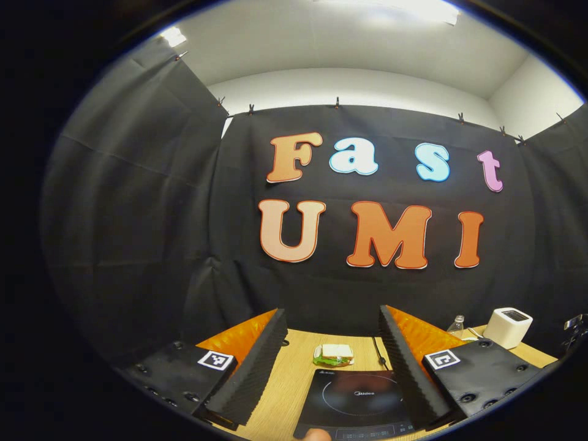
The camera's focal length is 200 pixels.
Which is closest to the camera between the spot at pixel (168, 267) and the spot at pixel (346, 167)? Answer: spot at pixel (168, 267)
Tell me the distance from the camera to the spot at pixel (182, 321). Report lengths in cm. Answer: 62.1
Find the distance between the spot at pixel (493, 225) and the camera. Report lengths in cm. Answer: 56.0
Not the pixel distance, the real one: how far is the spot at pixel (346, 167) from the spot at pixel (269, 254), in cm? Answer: 57.8
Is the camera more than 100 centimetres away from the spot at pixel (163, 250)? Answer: no
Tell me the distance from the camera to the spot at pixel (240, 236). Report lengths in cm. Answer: 97.3
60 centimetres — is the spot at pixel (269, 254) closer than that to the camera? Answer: no
